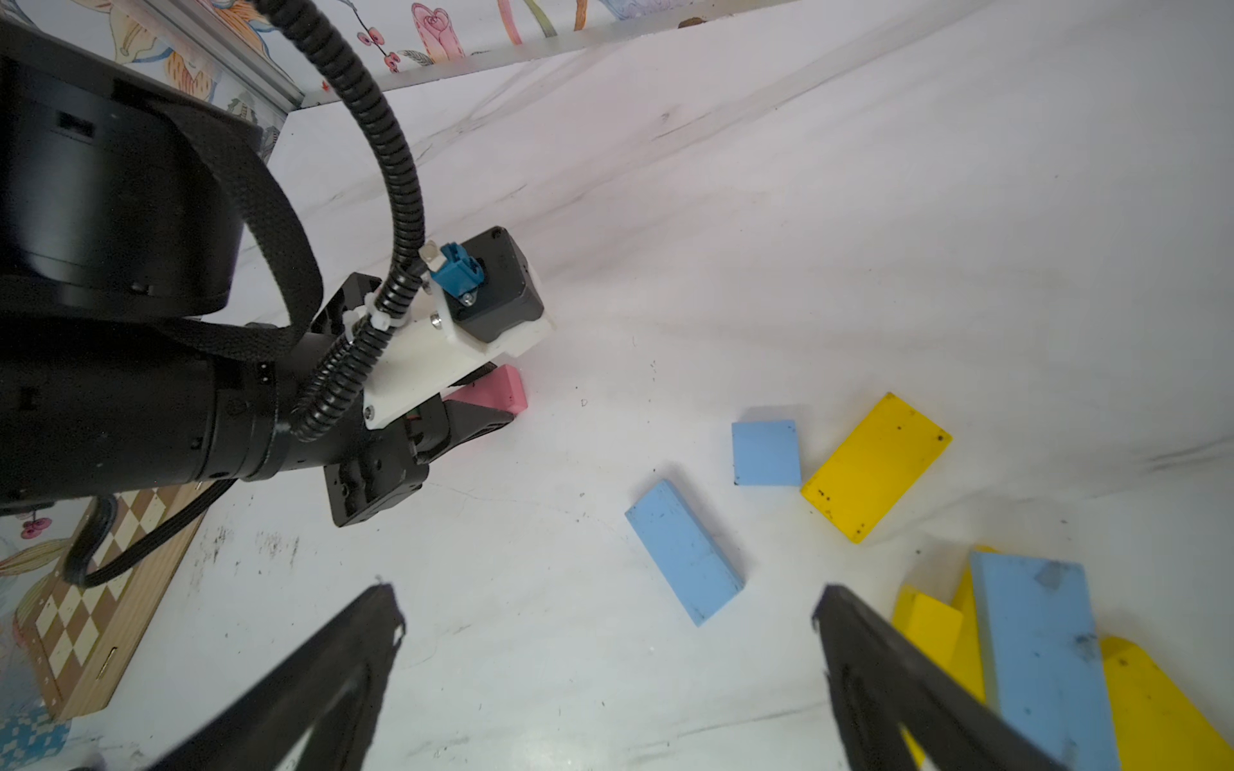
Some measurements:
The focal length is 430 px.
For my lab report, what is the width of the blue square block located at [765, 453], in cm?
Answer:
Approx. 3.1 centimeters
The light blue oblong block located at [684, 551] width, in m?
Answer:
Approx. 0.030 meters
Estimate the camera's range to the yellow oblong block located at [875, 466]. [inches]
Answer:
Approx. 7.7 inches
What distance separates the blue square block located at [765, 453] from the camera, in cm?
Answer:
Approx. 21.3 centimeters
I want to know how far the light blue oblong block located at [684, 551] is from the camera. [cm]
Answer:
Approx. 21.5 centimeters
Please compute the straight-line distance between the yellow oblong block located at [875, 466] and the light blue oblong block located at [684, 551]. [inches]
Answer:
Approx. 3.8 inches
